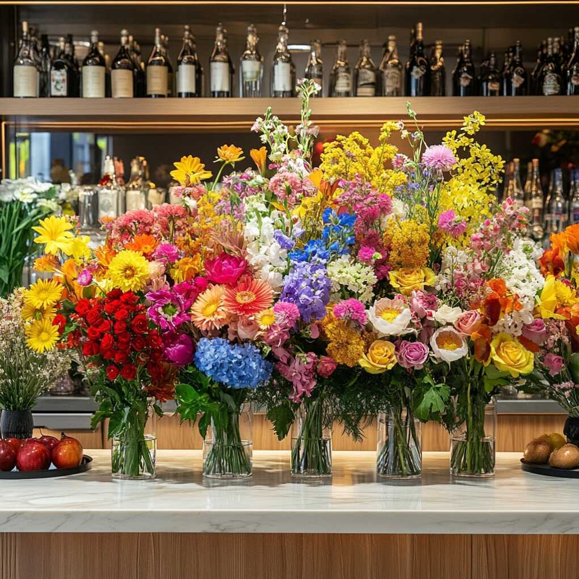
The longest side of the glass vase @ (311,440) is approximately 0.19 meters.
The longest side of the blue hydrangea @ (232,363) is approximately 0.17 meters.
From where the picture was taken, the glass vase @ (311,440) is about 3.35 meters away.
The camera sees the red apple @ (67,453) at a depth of 3.39 meters.
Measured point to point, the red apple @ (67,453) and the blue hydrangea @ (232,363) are 0.54 meters apart.
